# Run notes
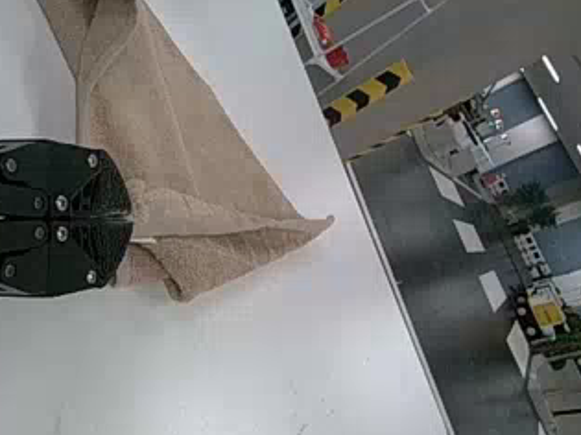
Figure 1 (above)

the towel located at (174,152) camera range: 1.1 ft
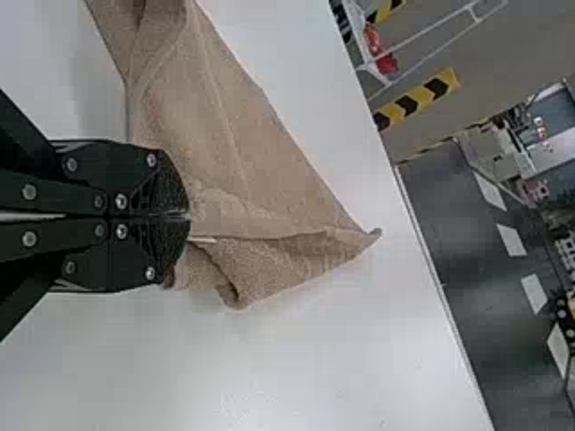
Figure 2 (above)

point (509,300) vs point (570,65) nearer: point (570,65)
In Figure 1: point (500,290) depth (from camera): 24.3 ft
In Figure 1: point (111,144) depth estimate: 1.0 ft
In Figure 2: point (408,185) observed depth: 11.2 ft
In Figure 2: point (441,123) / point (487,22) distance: 2.3 ft
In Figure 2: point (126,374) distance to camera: 0.7 ft
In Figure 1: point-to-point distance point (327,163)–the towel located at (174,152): 1.1 ft
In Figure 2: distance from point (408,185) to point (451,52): 5.0 ft
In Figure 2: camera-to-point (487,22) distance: 6.3 ft
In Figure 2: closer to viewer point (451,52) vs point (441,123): point (451,52)
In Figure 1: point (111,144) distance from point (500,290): 27.0 ft
